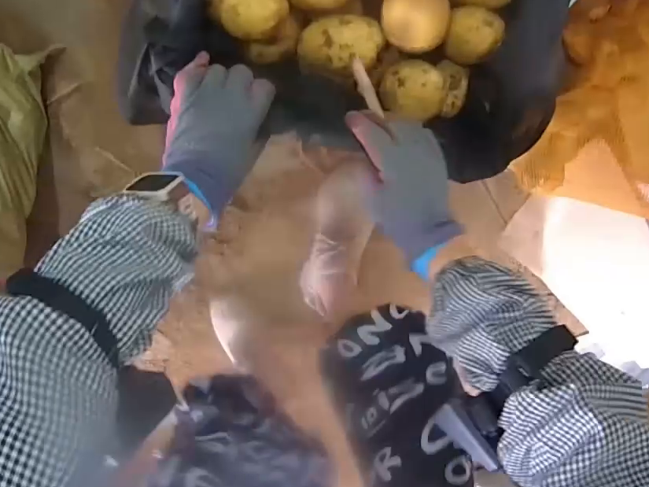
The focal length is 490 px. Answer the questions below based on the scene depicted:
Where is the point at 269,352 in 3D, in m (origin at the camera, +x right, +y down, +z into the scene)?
(-0.098, 0.195, 0.849)

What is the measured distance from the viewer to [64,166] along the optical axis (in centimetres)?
71.9

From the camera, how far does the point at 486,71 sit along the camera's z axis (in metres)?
0.488

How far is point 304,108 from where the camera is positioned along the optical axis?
0.462m

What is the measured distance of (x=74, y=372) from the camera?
0.198 metres

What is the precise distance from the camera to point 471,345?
0.351 metres

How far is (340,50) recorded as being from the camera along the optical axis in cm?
43.9

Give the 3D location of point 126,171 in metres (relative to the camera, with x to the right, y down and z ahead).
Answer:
(-0.316, -0.110, 0.722)

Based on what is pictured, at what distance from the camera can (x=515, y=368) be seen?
319 mm

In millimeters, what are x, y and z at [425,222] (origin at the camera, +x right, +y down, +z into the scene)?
(83, -17, 395)

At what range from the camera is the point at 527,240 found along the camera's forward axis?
2.927 feet

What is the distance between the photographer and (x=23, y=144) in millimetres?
612

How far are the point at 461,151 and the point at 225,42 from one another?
10.66 inches
